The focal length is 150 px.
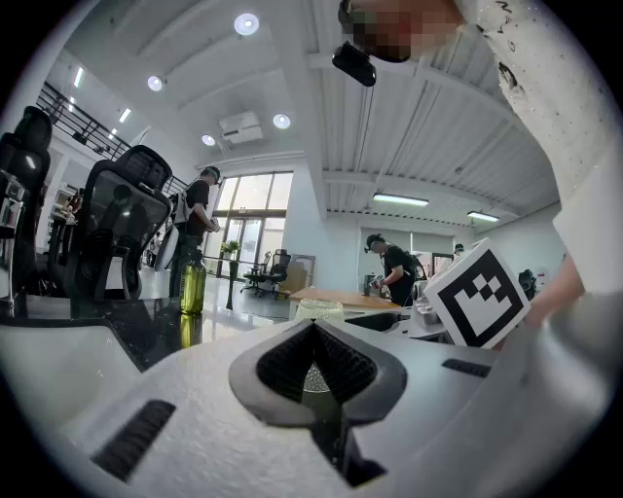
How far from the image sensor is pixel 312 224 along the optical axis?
14.581ft

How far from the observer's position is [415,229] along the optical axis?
4246 millimetres

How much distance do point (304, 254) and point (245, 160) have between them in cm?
406.1

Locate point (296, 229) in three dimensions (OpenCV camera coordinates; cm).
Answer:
(-48.8, -59.7, 443.9)

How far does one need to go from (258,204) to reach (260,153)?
1.858 metres

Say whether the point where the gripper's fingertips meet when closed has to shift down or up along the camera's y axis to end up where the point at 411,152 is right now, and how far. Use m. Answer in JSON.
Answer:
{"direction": "up", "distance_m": 1.676}

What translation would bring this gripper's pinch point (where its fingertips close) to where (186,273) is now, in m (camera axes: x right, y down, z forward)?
(-0.298, 0.005, 0.166)

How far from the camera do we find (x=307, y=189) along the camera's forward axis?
4684 millimetres

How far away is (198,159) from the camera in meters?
4.345

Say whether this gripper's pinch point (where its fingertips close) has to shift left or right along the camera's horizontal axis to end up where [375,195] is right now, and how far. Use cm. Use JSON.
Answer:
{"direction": "right", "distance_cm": 125.1}

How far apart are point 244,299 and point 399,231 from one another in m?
4.873

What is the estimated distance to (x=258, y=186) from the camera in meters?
5.131

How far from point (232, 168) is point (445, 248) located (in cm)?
860.7

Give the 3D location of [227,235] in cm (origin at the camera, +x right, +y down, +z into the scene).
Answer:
(-305.4, -45.8, 484.6)

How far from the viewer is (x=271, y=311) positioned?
257.0 centimetres

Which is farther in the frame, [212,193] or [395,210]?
[212,193]

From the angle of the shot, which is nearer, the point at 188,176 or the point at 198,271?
the point at 198,271

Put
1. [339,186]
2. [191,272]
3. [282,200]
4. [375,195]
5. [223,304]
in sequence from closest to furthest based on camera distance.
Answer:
[191,272], [223,304], [375,195], [339,186], [282,200]

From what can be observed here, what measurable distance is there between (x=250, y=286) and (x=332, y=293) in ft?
8.859

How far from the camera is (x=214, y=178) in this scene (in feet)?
4.786

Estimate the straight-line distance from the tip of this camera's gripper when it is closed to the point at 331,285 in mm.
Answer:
4098

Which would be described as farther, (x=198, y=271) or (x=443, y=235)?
(x=443, y=235)

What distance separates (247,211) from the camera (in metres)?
4.914

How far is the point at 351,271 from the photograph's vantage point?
4089mm

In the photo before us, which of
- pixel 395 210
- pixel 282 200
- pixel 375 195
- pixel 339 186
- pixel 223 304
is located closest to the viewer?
pixel 223 304

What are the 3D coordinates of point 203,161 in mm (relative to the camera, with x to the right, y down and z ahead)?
(-4417, -3542, 4678)

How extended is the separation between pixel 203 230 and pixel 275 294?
257.7 cm
